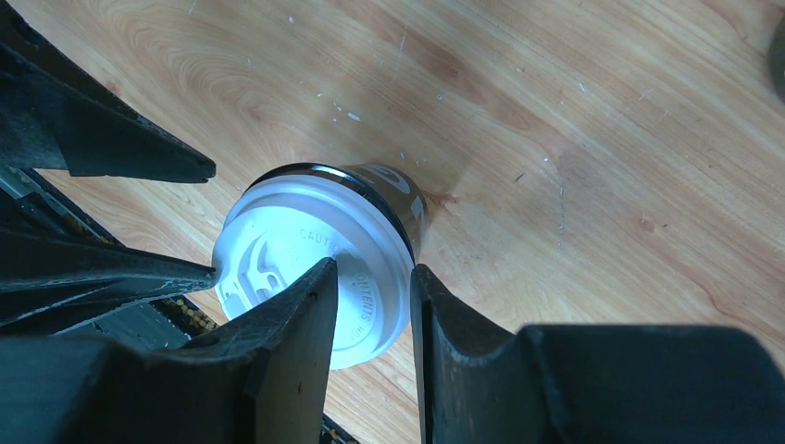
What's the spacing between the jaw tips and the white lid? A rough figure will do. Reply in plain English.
The white lid is 3 cm away.
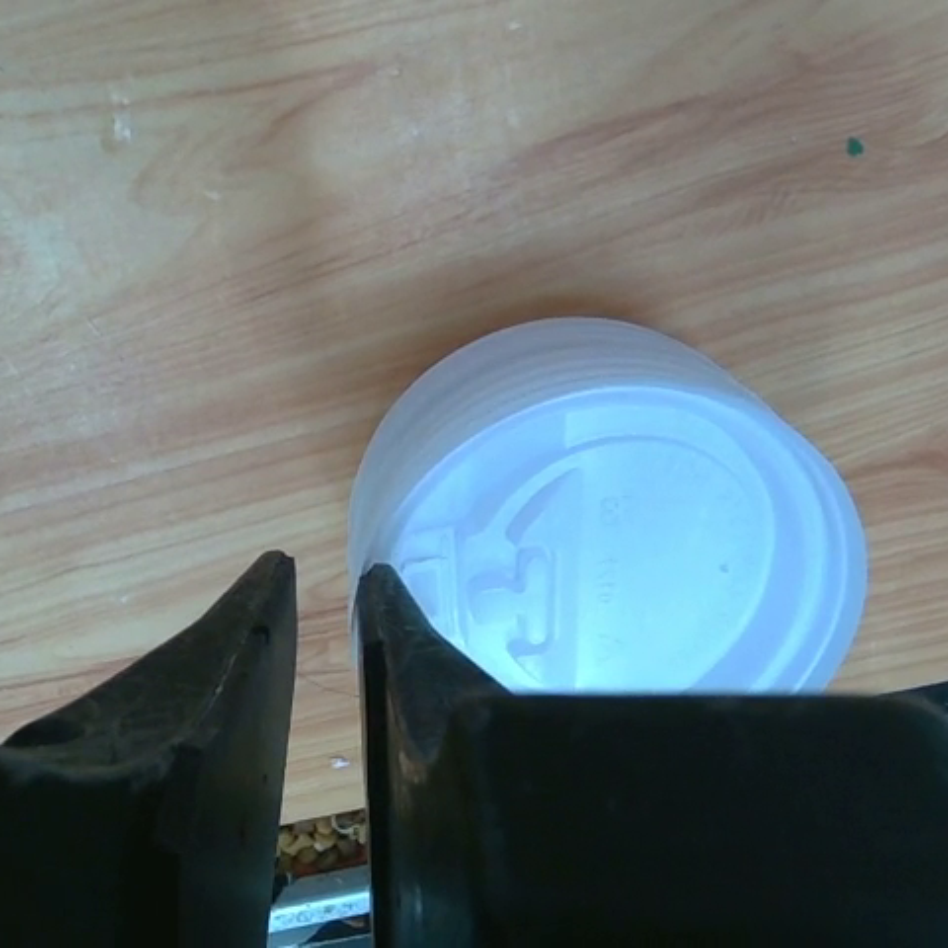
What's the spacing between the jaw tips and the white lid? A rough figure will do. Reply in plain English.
The white lid is 5 cm away.
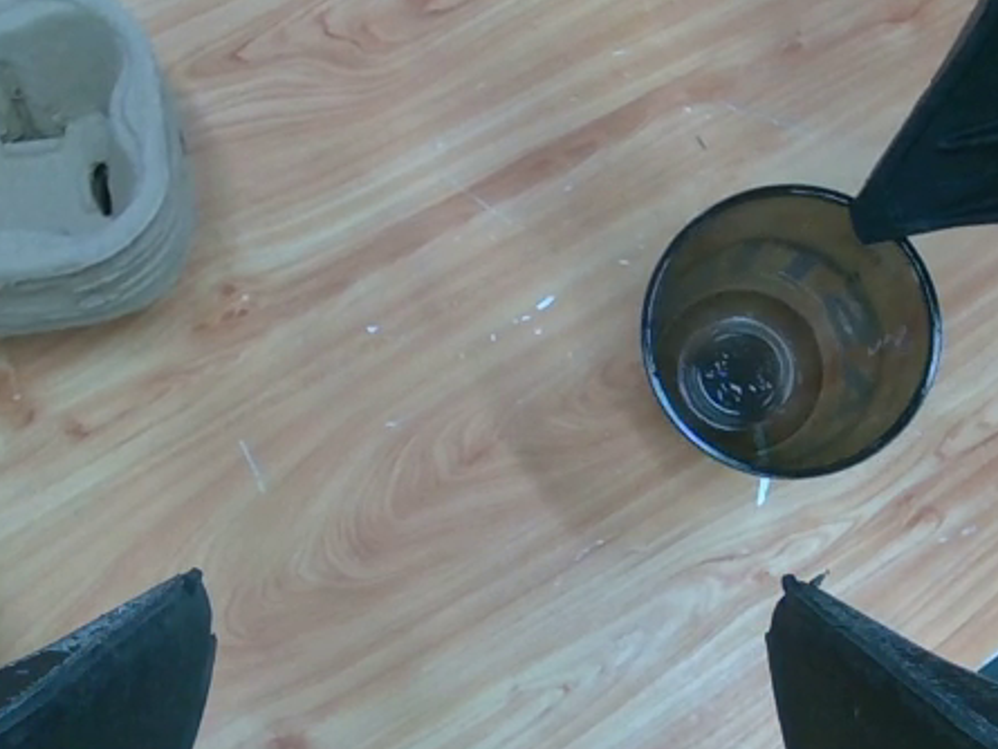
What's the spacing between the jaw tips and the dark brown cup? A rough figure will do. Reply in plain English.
The dark brown cup is 22 cm away.
